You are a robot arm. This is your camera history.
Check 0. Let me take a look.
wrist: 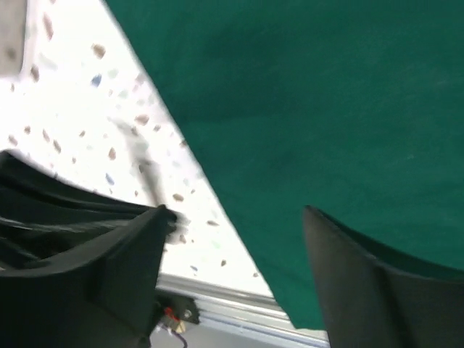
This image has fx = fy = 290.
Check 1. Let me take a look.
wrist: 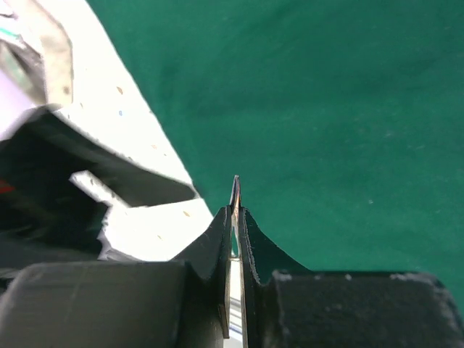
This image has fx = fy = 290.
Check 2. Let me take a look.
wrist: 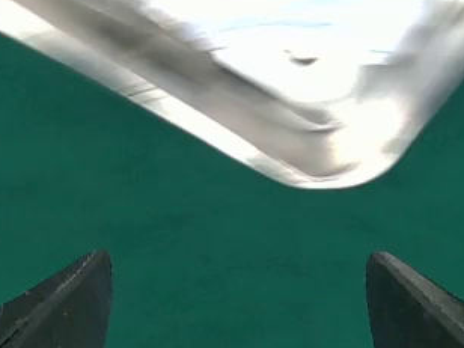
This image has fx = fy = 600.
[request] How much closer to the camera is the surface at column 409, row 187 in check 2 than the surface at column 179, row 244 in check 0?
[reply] 6.1 inches
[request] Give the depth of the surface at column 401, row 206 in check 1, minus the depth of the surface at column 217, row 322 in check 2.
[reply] -4.3 inches
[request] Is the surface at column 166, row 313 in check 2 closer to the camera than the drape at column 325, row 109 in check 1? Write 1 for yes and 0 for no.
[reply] 0
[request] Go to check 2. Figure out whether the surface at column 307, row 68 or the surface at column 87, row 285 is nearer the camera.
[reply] the surface at column 87, row 285
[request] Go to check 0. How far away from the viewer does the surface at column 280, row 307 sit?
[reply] 16.2 inches
